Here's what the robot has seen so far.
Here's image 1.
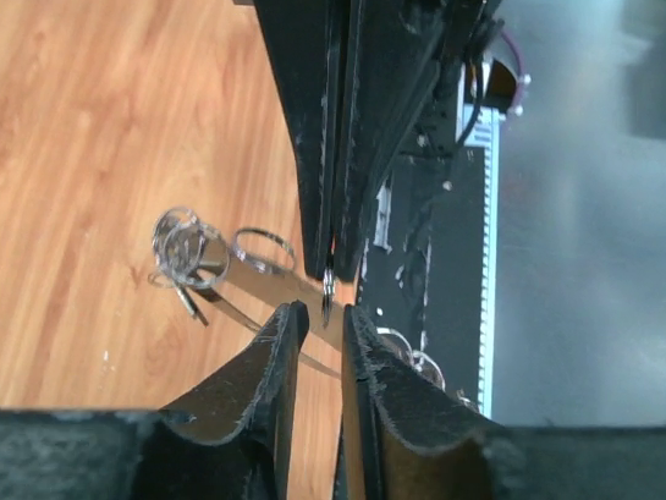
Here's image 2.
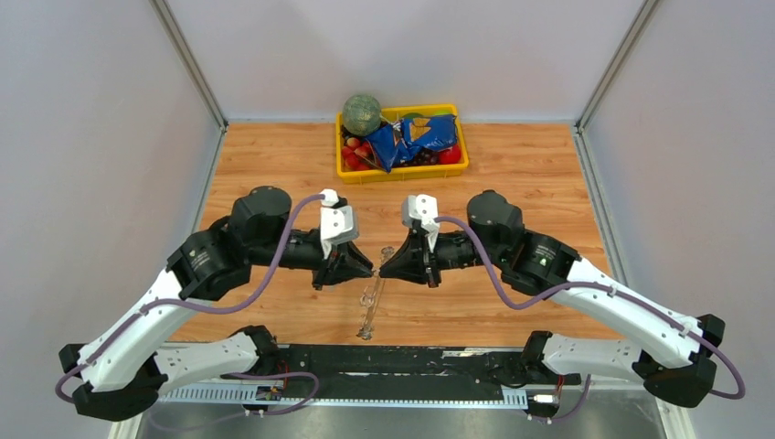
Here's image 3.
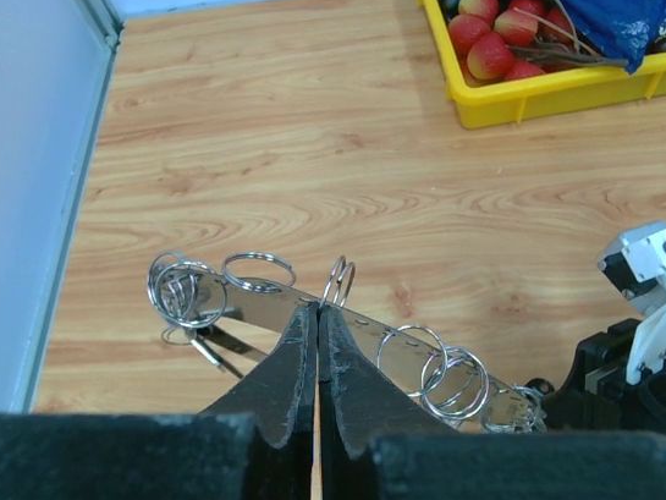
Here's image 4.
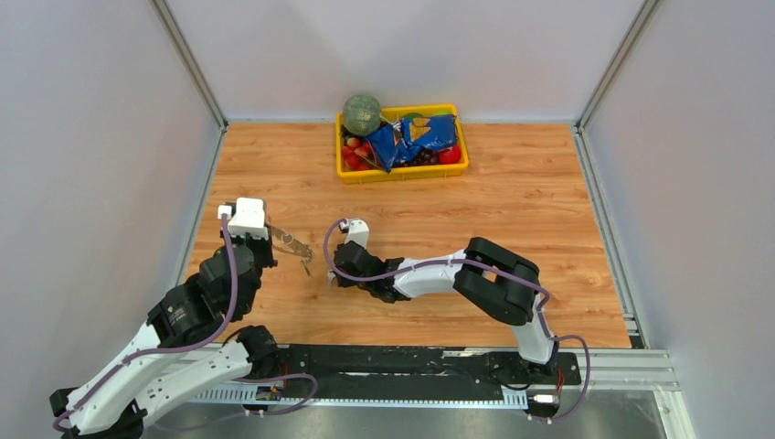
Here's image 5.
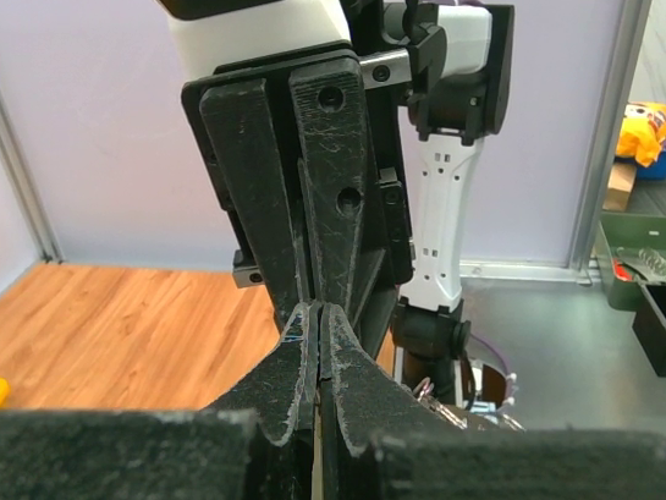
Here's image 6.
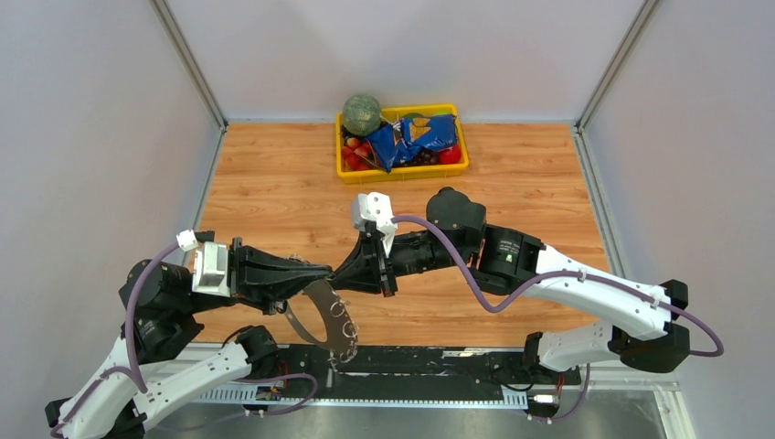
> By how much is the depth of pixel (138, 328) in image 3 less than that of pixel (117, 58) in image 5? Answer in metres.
0.38 m
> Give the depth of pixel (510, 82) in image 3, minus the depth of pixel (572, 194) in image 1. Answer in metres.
-0.08 m
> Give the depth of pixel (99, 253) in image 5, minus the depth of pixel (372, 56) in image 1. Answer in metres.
0.95 m
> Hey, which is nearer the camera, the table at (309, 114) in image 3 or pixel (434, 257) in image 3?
pixel (434, 257) in image 3
